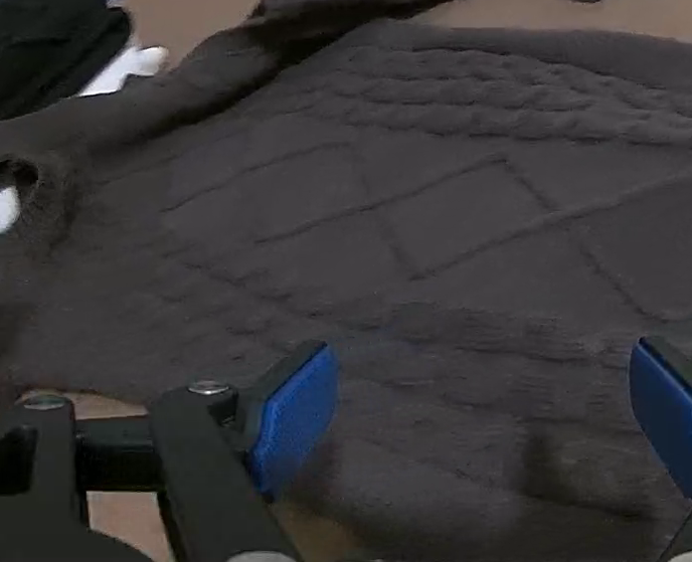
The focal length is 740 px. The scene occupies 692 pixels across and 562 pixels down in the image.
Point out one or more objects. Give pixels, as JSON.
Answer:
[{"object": "dark cable-knit sweater", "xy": [589, 192]}]

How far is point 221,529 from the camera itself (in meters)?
0.070

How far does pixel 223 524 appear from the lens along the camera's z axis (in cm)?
7.2

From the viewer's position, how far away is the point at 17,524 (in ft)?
0.224

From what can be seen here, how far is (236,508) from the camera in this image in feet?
0.244
